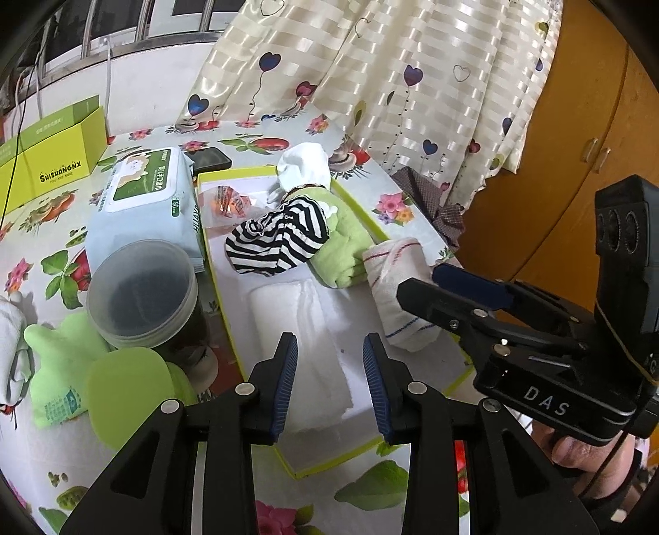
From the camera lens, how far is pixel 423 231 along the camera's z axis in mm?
290

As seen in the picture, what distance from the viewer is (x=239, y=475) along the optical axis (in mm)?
43

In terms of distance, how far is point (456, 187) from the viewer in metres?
0.767

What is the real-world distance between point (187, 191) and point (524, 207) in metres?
0.940

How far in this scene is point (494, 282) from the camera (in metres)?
0.140

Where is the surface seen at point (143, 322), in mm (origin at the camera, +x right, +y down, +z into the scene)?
(-92, 23, 101)

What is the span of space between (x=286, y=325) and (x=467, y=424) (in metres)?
0.120

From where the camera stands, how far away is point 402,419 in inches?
2.63

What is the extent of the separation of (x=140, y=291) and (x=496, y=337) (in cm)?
17.8

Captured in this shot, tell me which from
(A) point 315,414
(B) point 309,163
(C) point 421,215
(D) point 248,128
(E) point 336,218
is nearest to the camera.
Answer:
(A) point 315,414

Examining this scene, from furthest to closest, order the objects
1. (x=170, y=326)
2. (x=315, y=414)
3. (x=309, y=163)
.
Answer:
(x=309, y=163)
(x=315, y=414)
(x=170, y=326)

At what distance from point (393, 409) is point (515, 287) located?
4.97 inches

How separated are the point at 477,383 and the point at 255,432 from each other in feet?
0.263

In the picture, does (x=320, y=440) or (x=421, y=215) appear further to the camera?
(x=421, y=215)

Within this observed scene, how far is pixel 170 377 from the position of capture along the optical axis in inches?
3.36

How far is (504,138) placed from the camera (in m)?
0.568

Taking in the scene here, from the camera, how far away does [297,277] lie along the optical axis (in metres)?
0.211

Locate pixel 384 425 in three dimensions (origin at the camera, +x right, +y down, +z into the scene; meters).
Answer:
(0.018, 0.048, 0.070)

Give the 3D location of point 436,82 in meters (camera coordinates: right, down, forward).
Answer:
(0.298, -0.529, 0.494)

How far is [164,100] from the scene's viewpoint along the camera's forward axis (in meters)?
0.350

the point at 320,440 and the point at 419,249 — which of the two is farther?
the point at 419,249

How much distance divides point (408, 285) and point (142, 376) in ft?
0.450

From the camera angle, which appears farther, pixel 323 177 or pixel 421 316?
pixel 323 177
